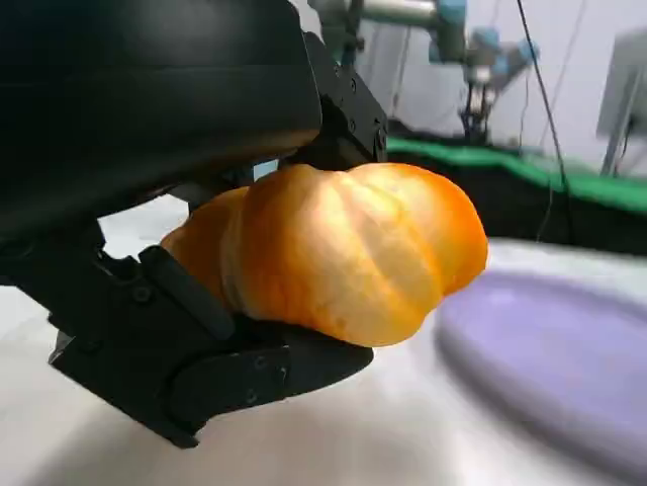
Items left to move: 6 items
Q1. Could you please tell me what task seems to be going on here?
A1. A black gripper is holding a bread roll, possibly to place it on the purple plate nearby.

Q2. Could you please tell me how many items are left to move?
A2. There are 6 items left to move.

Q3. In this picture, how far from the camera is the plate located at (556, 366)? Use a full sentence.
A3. The picture puts the plate located at (556, 366) at a depth of 231 mm.

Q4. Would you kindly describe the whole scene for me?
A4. A black gripper holds a golden-brown, bread-like roll above a white surface, with a round purple plate on the right. In the blurry background there is a dark area with a green strip along its top, and white and blue robotic-looking equipment stands behind it against a pale wall.

